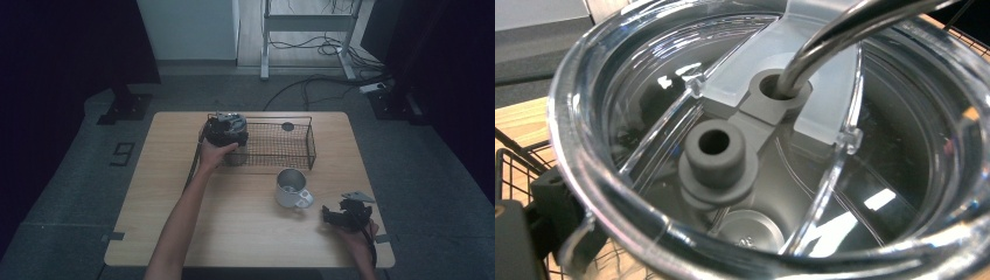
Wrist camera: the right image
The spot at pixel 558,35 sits 1.31 m from the camera.
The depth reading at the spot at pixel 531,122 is 0.24 m.
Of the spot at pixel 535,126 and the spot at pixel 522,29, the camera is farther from the spot at pixel 522,29.
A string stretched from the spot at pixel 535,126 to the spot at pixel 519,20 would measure 1.44 m.
